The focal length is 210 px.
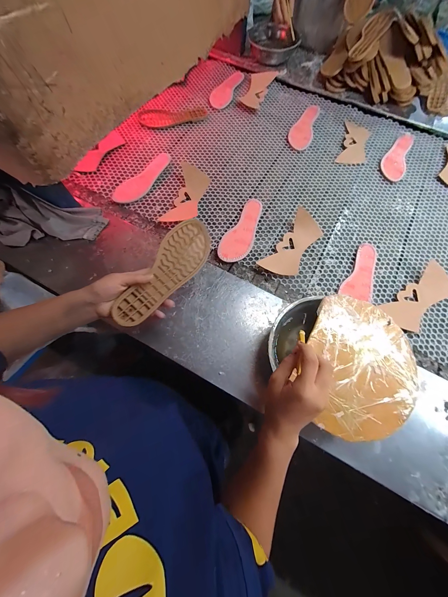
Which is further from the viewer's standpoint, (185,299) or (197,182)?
(197,182)

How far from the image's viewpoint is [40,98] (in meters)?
0.379

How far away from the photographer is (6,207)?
51.7 cm

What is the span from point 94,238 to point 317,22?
1.152 metres

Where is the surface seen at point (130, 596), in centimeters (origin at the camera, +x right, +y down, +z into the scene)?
(-6.2, 19.9, 14.2)

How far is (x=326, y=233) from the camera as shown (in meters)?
0.600

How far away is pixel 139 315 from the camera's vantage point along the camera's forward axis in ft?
1.230

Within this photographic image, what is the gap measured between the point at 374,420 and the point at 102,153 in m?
0.973

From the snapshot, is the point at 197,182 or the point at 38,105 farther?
the point at 197,182

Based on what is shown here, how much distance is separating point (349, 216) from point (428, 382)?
0.456 meters

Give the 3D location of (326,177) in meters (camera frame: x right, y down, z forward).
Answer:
(0.329, -0.386, 0.682)

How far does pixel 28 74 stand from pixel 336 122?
87.6cm

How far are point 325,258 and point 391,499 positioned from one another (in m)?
1.254

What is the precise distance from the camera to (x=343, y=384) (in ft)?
1.199

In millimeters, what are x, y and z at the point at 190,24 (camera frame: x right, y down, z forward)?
(-93, -755, 588)

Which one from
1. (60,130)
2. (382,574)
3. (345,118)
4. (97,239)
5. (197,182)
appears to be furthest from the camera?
(382,574)

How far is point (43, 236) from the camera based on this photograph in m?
0.528

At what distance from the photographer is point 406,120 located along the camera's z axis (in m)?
0.748

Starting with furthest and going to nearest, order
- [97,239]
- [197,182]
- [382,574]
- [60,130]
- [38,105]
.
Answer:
1. [382,574]
2. [197,182]
3. [97,239]
4. [60,130]
5. [38,105]

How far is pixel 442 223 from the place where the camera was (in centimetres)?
63.2

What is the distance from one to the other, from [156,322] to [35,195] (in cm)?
44.0

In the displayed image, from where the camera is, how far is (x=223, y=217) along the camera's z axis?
2.008ft

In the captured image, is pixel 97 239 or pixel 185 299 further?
pixel 97 239
